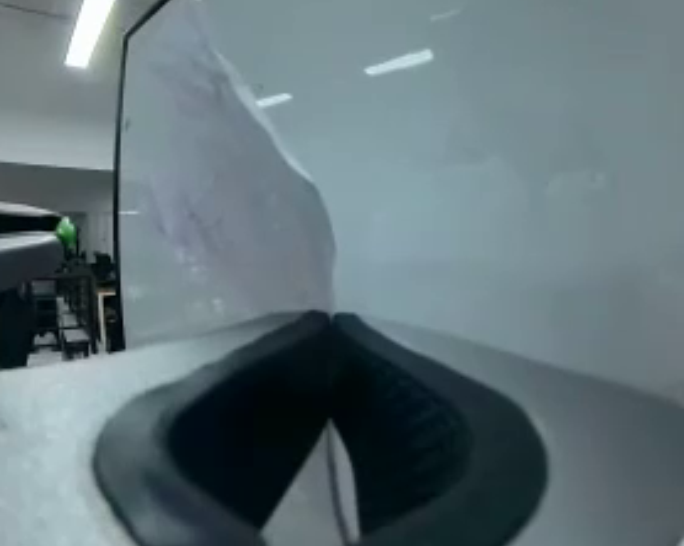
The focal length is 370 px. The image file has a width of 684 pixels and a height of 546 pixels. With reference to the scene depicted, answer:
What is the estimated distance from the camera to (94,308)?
414.0 centimetres

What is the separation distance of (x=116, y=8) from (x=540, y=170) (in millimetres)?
4117

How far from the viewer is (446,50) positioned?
0.249 metres

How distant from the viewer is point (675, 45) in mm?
162

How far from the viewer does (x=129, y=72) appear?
58.9 centimetres

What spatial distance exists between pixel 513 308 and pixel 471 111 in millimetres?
146

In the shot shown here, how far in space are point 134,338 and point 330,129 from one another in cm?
53.3

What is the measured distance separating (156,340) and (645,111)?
658 millimetres

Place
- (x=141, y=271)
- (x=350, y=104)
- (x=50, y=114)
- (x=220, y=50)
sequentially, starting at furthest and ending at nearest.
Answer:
(x=50, y=114) → (x=141, y=271) → (x=220, y=50) → (x=350, y=104)

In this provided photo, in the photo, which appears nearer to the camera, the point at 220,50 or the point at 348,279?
the point at 348,279

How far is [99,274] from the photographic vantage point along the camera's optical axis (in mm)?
4398

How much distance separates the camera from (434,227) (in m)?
0.283

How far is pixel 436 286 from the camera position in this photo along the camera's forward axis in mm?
289

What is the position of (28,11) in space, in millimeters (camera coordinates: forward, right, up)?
(2301, -3150, 2231)

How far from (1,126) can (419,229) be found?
4645 millimetres

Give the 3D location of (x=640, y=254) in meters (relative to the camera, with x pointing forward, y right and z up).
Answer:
(0.206, 0.187, -0.002)

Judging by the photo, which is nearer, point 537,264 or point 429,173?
point 537,264

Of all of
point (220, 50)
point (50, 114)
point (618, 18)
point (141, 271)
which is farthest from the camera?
point (50, 114)

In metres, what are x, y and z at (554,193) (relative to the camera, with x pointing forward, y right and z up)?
(0.229, 0.144, 0.045)

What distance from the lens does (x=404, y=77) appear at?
273mm

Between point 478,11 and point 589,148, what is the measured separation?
13.6 centimetres

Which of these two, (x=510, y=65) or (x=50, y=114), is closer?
(x=510, y=65)

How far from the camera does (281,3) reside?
1.119ft
